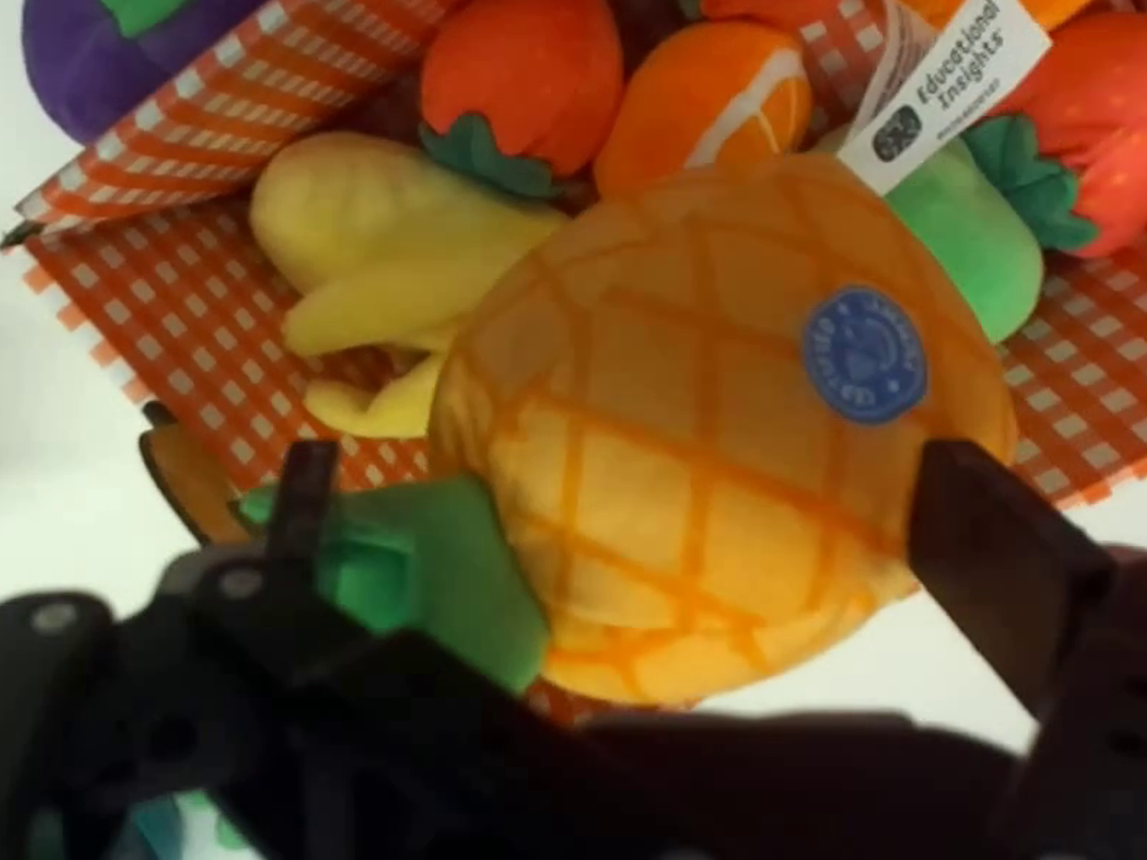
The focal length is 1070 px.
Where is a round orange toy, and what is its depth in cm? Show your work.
Pixel: (718, 95)
Edge pixels: (615, 121), (803, 72)
Apparent span = √((803 - 615)² + (121 - 72)²) = 194 px
True span ≈ 4.5 cm
Distance from the camera = focal length × true span / apparent span = 1070 × 4.5 / 194 = 24.8 cm
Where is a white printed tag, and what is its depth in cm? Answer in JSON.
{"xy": [989, 48], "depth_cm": 20.8}
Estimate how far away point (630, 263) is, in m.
0.16
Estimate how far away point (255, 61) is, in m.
0.22
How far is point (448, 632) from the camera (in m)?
0.14
